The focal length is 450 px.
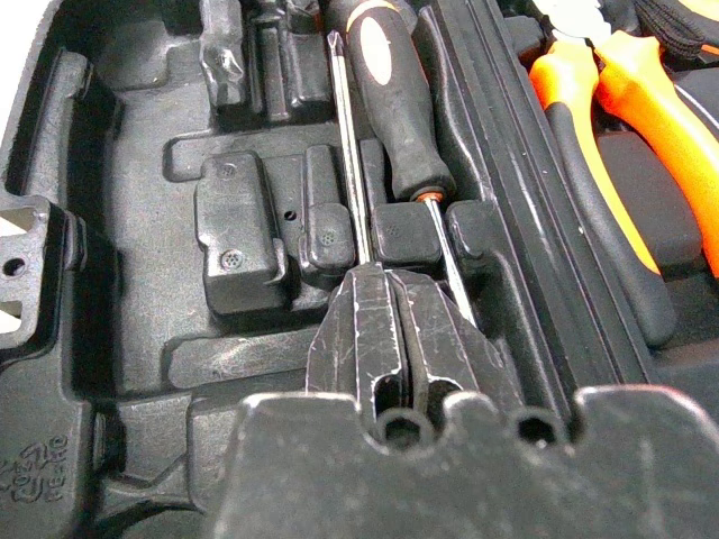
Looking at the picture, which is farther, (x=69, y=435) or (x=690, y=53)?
(x=690, y=53)

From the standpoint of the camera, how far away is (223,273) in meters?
0.113

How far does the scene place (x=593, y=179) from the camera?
0.122 metres

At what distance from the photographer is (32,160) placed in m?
0.122

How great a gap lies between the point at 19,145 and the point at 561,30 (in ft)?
0.550

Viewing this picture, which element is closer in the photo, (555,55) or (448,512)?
(448,512)

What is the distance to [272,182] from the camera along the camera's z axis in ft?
0.444

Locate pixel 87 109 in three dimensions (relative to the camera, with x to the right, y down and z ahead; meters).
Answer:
(-0.086, -0.050, 0.141)

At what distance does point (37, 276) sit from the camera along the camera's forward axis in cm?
10.4

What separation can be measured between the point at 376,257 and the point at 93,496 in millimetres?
83

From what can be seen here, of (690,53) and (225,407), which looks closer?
(225,407)

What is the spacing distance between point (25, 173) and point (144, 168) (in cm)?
3.4

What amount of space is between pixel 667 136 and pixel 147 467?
171 millimetres

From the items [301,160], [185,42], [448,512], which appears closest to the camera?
[448,512]

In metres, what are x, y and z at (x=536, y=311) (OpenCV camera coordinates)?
(0.043, 0.010, 0.108)

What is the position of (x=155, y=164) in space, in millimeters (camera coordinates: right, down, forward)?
(-67, -34, 147)

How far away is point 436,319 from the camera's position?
0.238ft

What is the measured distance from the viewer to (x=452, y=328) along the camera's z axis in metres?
0.071

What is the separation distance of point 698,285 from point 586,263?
0.044 m

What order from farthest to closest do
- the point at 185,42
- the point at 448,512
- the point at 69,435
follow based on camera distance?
1. the point at 185,42
2. the point at 69,435
3. the point at 448,512

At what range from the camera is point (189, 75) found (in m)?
0.163

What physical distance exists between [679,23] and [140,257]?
0.191 m

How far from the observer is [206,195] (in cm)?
12.1
